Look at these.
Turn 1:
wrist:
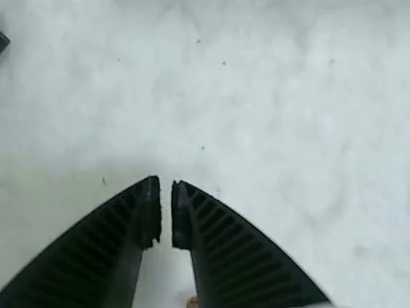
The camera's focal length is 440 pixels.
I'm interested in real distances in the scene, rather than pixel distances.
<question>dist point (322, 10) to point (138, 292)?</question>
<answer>approx. 10.5cm</answer>
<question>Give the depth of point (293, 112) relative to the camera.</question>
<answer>approx. 13.8cm</answer>
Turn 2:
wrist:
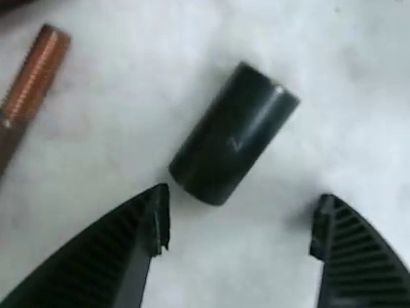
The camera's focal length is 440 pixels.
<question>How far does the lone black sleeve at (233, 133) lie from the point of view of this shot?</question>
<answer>approx. 11.7cm</answer>
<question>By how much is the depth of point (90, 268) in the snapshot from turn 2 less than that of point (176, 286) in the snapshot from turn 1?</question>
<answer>3.7cm</answer>
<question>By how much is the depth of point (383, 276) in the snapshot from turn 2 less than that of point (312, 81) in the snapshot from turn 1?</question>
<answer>4.3cm</answer>
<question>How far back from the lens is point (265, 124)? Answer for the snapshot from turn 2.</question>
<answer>approx. 11.6cm</answer>
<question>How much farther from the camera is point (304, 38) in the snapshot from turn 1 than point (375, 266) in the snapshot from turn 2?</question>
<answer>4.1cm</answer>
